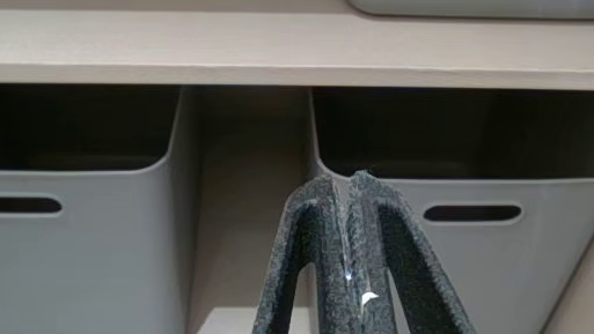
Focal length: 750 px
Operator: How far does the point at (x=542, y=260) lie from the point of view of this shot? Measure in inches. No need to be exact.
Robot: Maybe 25 inches.
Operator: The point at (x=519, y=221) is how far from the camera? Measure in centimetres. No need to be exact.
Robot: About 61 centimetres from the camera.
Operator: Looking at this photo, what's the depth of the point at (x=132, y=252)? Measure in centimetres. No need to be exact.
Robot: About 64 centimetres.
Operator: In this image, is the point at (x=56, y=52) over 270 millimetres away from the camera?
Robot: Yes.
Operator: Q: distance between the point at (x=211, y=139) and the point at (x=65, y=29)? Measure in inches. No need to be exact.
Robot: Approximately 21 inches.
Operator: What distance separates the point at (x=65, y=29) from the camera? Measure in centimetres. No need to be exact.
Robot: It's 52 centimetres away.
